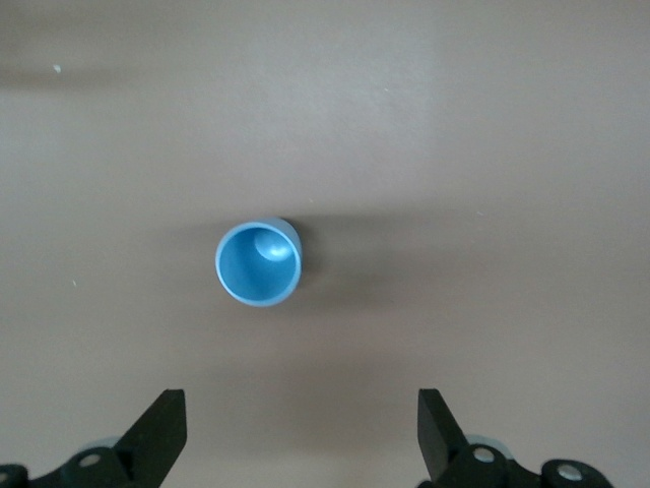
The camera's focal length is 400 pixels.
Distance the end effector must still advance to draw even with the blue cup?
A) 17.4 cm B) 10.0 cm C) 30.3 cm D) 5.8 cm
C
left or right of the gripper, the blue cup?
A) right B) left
B
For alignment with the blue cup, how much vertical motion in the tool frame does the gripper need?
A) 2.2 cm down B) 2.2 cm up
B
